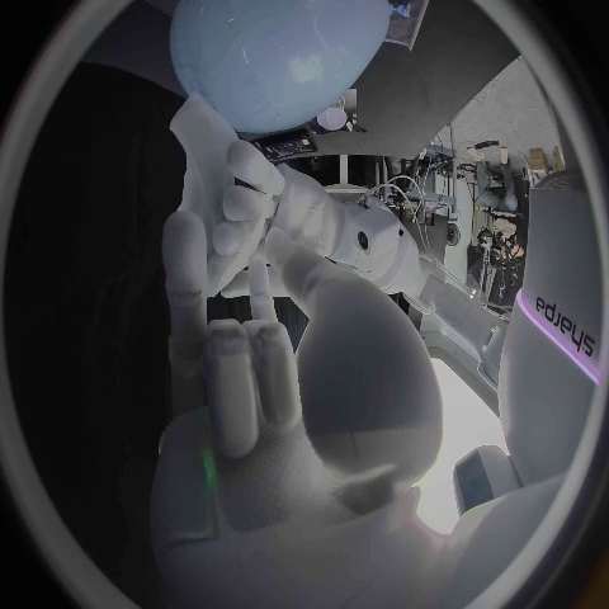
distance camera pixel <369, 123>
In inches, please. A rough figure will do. roughly 14 inches
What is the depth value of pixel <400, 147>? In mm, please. roughly 428 millimeters
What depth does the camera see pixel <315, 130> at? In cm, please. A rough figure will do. roughly 39 centimeters
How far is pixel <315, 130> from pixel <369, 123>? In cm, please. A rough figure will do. roughly 15 centimeters
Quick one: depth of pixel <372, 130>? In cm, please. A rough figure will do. roughly 37 centimeters
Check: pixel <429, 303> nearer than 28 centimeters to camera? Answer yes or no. no
